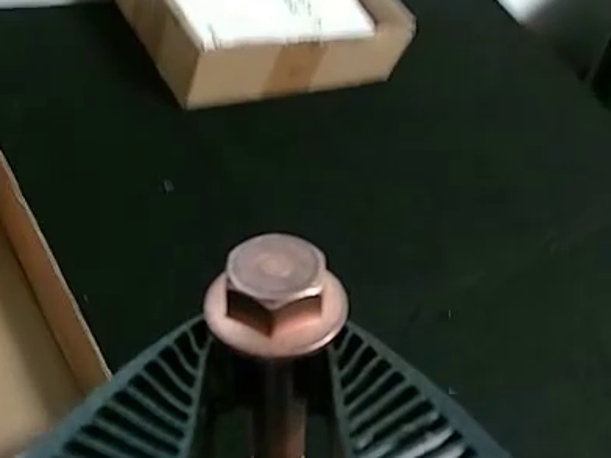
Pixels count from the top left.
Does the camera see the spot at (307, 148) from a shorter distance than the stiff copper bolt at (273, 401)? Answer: no
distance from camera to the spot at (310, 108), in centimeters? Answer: approx. 47.7 cm
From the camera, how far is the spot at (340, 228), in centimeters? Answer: approx. 42.2 cm
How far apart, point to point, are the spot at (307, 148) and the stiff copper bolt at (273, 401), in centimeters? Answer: approx. 34.2 cm
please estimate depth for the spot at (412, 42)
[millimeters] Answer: approx. 577 mm
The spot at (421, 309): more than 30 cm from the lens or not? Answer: yes
